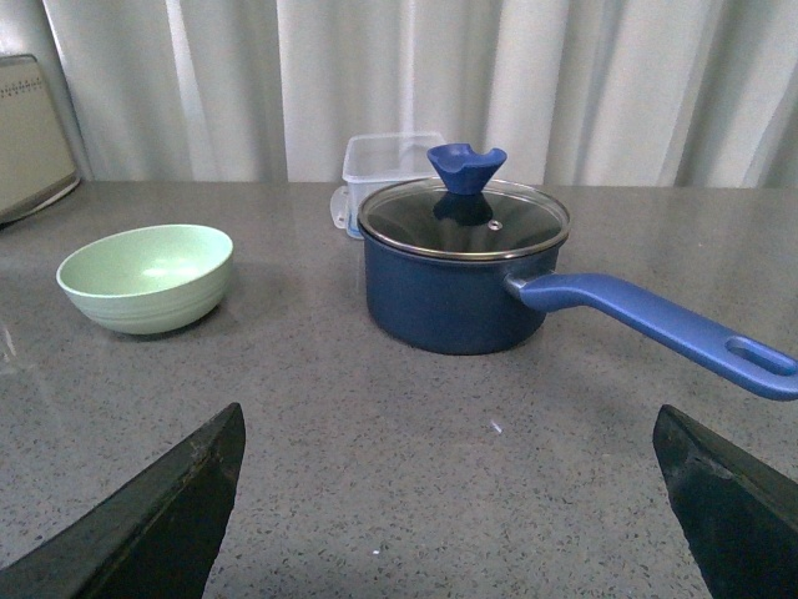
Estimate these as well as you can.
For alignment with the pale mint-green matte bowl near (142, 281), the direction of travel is left.
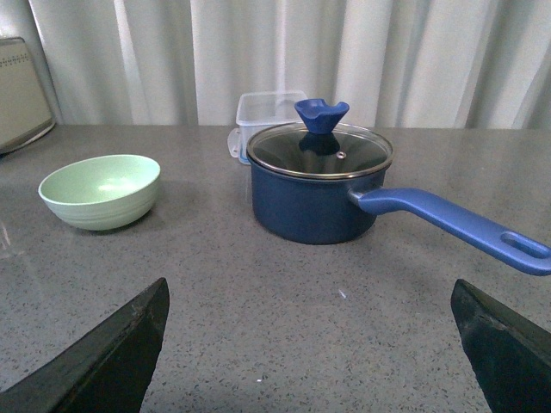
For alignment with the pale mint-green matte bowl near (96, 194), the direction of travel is left.
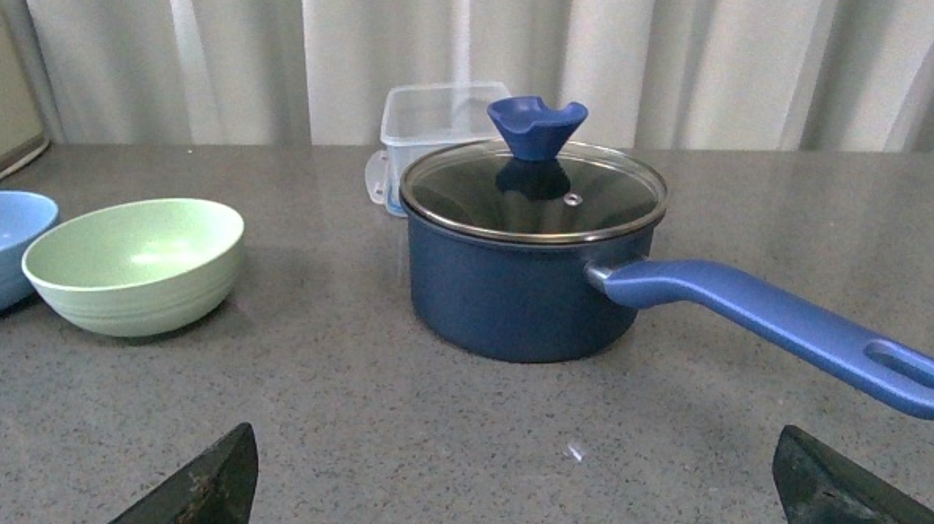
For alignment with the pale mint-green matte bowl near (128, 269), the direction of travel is left.
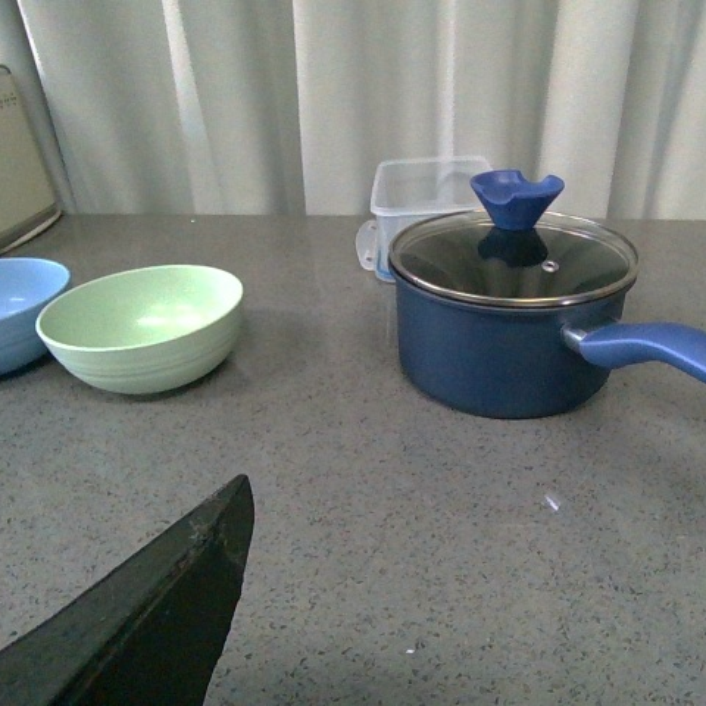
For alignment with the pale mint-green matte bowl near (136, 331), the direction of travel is left.
